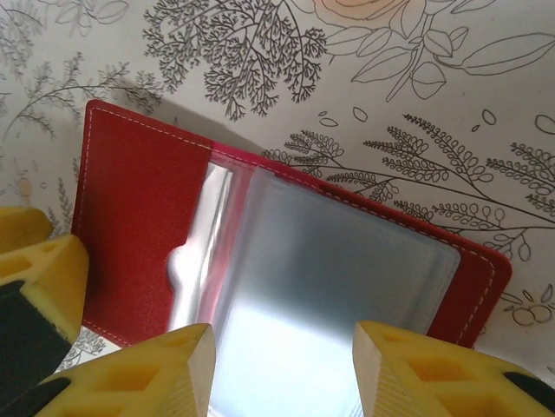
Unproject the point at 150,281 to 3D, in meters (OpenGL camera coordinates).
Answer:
(-0.055, -0.031, -0.142)

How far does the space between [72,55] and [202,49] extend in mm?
80

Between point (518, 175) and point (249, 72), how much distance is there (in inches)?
3.50

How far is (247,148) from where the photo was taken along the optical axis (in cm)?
12.4

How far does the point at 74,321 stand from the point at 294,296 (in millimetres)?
86

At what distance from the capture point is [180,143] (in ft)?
0.412

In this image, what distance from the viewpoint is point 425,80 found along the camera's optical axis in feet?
0.311

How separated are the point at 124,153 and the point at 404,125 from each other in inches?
4.16

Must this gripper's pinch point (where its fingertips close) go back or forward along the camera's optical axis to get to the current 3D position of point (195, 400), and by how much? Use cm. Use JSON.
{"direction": "back", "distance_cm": 1.8}

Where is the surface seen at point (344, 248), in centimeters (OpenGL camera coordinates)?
(2.0, -1.3, -10.7)

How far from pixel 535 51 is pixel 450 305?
0.227 ft

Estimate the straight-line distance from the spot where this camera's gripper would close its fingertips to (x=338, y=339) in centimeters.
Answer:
2.8

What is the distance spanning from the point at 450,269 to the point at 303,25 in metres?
0.087

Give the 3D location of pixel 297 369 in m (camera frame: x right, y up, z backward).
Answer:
(0.006, -0.059, -0.123)

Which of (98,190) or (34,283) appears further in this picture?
(98,190)

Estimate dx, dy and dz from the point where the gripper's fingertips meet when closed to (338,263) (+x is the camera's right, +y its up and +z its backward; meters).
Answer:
(0.018, 0.018, -0.015)

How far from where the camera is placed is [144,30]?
0.139m

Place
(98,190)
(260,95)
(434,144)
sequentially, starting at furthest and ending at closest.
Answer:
(98,190)
(260,95)
(434,144)

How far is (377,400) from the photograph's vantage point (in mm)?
74

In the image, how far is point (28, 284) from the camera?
0.358 feet

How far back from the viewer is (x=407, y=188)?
0.101m

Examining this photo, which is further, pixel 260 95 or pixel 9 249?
pixel 9 249

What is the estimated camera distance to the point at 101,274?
153 millimetres

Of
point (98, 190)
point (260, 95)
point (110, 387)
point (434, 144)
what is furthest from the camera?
point (98, 190)

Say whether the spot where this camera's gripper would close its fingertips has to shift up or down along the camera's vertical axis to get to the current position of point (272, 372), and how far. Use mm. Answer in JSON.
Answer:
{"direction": "down", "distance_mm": 26}

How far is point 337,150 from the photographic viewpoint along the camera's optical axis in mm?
109
